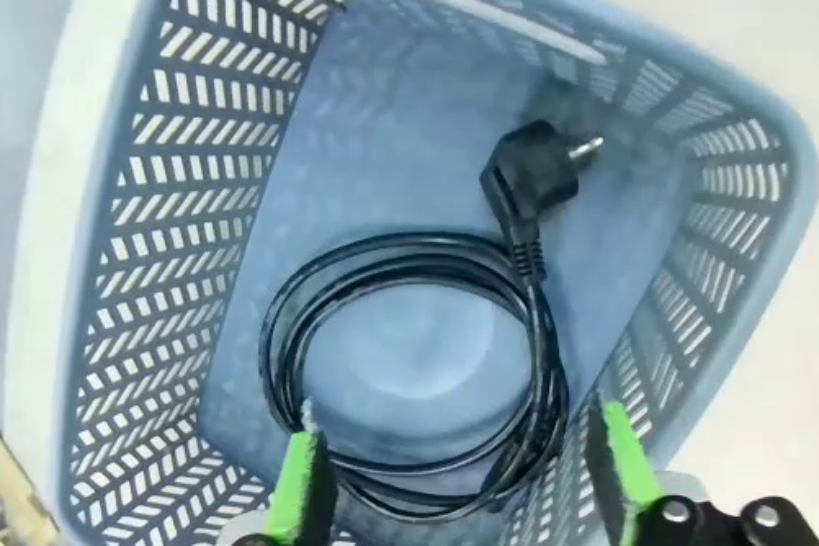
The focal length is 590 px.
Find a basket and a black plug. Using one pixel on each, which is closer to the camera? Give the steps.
Basket: at (327, 72), depth ≈ 28.9 cm
Black plug: at (527, 179), depth ≈ 23.3 cm
Comparison: 23.3 < 28.9
Answer: black plug
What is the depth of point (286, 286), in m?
0.31
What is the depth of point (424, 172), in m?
0.29
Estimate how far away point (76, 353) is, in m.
0.24
